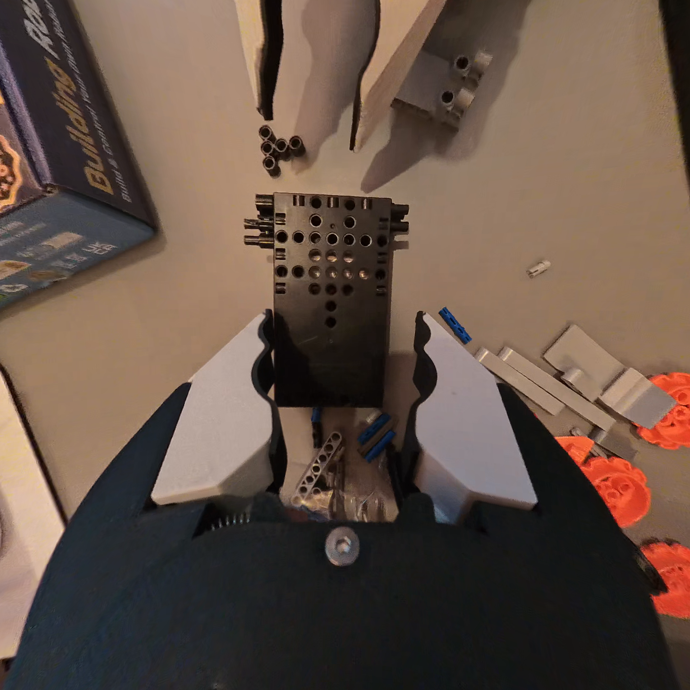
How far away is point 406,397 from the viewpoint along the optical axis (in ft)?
0.569

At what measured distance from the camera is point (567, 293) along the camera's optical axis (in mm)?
159

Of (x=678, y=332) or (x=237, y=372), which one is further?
(x=678, y=332)

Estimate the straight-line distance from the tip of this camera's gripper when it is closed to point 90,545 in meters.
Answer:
0.121

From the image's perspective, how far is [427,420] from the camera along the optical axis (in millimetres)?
77

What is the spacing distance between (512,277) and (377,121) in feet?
0.344

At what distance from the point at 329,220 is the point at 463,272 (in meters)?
0.080

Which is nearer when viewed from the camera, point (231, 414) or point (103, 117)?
point (231, 414)

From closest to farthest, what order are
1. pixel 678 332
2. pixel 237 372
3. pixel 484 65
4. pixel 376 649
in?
pixel 376 649 → pixel 237 372 → pixel 484 65 → pixel 678 332

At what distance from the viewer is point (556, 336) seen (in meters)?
0.162

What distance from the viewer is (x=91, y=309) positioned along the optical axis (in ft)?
0.612

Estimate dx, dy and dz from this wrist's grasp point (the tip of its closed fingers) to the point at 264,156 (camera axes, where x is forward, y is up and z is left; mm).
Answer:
(15, 93, 46)

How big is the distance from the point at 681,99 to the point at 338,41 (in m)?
0.175

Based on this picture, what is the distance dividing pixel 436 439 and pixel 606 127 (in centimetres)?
19.2

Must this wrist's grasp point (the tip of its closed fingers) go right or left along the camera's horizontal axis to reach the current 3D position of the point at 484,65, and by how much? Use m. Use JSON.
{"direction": "right", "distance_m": 0.063}

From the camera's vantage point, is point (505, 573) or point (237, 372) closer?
point (505, 573)

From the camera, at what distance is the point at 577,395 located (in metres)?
0.156

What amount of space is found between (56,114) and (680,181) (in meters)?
0.303

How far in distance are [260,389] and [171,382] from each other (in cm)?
12.9

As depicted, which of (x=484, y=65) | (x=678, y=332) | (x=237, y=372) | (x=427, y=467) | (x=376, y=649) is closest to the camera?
(x=376, y=649)

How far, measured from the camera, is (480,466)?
2.59 inches

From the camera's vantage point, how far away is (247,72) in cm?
16.2

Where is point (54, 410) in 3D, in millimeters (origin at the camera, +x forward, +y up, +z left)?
(197, -45, 198)

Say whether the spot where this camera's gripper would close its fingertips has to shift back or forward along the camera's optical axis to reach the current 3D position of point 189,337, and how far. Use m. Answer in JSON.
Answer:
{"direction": "forward", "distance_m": 0.031}

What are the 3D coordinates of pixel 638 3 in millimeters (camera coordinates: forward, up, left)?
(142, 167, -144)

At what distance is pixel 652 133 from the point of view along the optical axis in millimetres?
147

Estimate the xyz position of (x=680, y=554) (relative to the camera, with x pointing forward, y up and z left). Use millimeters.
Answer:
(158, -114, -183)
